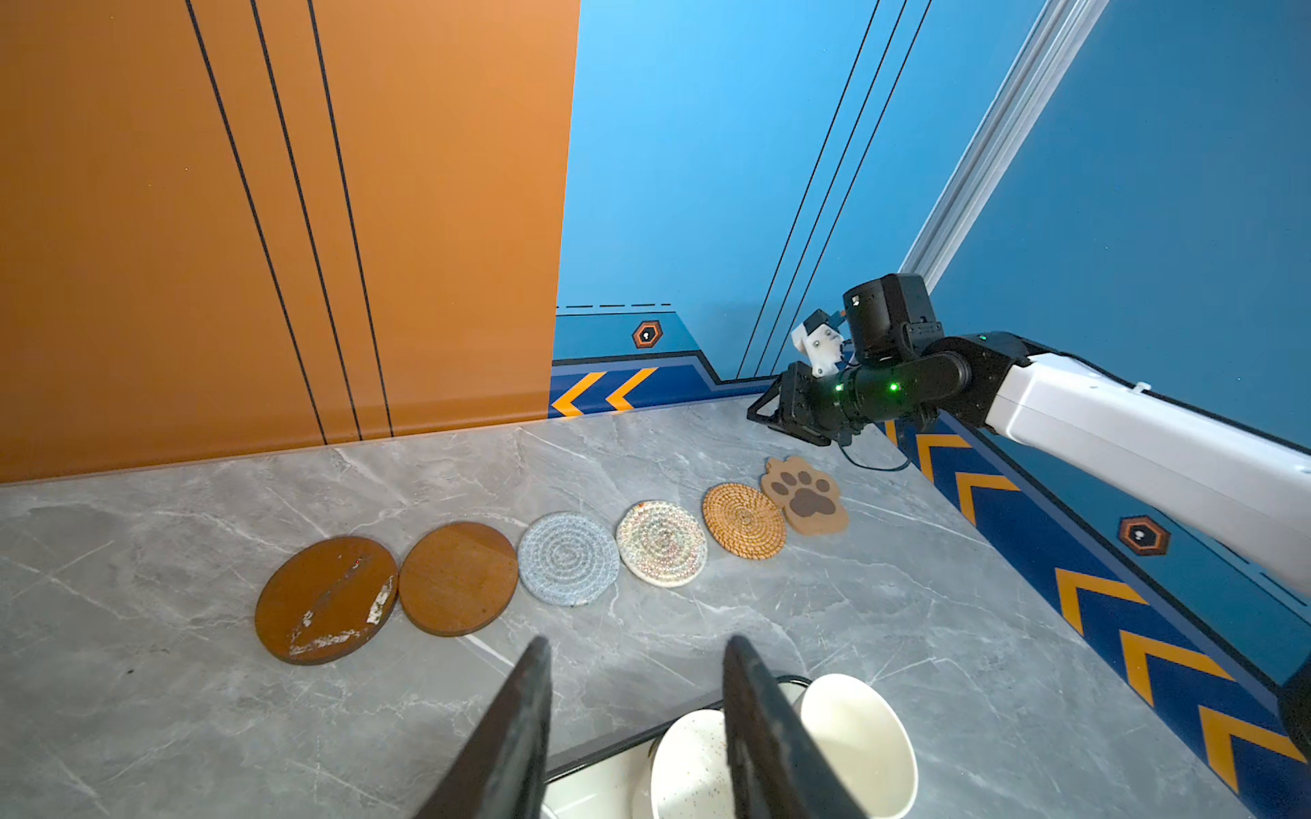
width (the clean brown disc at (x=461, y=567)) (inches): 4.3
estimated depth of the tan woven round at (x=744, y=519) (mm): 577
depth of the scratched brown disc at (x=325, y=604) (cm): 40.6
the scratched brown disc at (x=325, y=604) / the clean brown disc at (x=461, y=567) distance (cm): 11.4
